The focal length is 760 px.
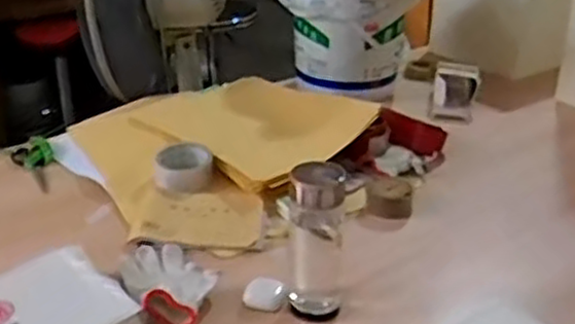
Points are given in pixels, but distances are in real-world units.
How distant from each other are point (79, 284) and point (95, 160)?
1.340 ft

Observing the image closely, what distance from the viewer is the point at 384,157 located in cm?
126.1

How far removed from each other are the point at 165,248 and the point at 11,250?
0.819 feet

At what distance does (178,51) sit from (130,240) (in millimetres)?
617

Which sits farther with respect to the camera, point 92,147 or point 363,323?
point 92,147

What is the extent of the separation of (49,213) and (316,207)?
1.682 feet

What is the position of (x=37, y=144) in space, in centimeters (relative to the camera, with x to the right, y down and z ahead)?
(-43.0, -3.0, 132.0)

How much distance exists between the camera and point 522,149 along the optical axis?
1442mm

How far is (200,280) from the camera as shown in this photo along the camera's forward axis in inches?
37.60

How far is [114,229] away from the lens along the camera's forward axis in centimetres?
110.0

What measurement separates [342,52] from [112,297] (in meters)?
0.759

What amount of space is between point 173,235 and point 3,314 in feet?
0.908

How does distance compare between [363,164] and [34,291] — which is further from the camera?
[363,164]

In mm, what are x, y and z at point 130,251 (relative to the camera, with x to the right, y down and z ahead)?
(-215, 122, 1042)

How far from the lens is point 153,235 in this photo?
3.512ft

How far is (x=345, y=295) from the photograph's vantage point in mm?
958

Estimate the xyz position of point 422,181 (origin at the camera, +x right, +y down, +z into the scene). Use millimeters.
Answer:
(214, 31, 1201)

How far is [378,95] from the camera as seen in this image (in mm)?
1523

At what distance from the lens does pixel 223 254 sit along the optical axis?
3.476 ft

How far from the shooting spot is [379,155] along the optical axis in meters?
1.263
